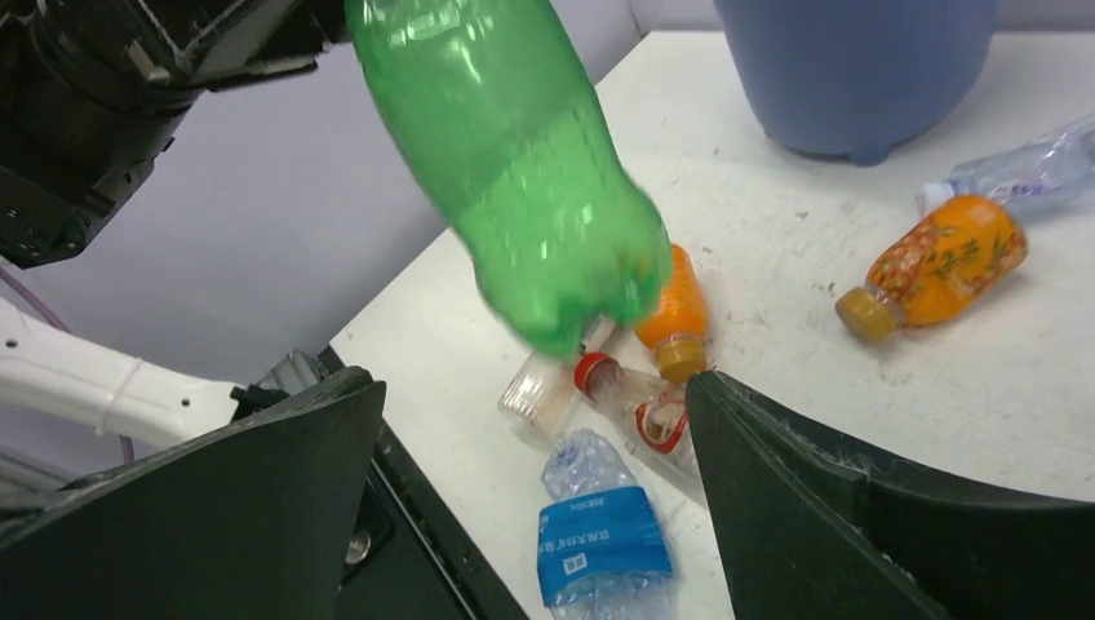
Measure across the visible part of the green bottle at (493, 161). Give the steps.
Physical span ≈ 5.5 cm
Opposite edges: (427, 196), (600, 106)
Span in pixels = √((600 - 427)² + (196 - 106)²) = 195 px
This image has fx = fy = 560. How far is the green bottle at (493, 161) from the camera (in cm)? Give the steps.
Distance from the camera = focal length × physical span / span in pixels = 560 × 5.5 / 195 = 15.8 cm
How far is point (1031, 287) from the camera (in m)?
0.387
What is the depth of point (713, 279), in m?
0.525
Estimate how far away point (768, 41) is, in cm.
46.6
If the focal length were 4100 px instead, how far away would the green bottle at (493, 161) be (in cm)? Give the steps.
Distance from the camera = focal length × physical span / span in pixels = 4100 × 5.5 / 195 = 115.6 cm
